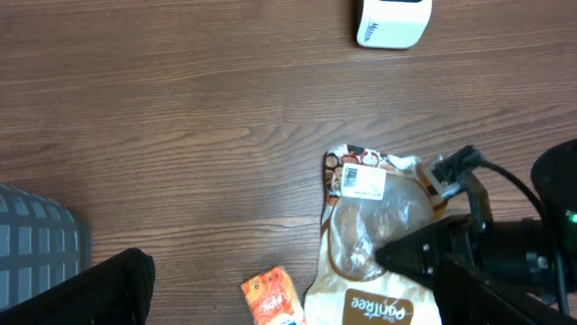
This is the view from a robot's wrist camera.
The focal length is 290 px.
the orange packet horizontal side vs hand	Left.
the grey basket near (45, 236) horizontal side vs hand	Left.
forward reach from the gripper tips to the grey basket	5.3 inches.
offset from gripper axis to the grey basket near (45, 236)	Left by 8.6 inches, then down by 4.0 inches.
